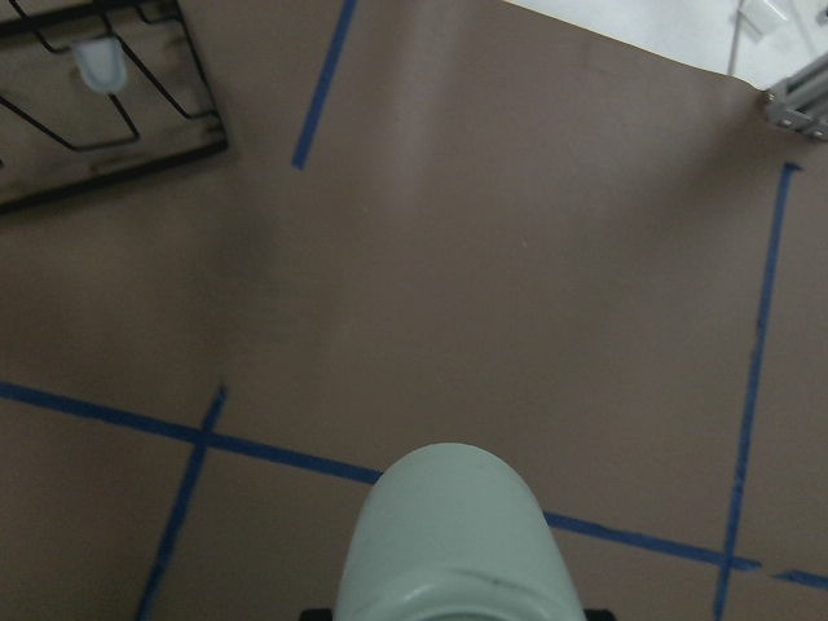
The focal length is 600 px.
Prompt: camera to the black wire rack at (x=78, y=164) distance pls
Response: around 16.4 in

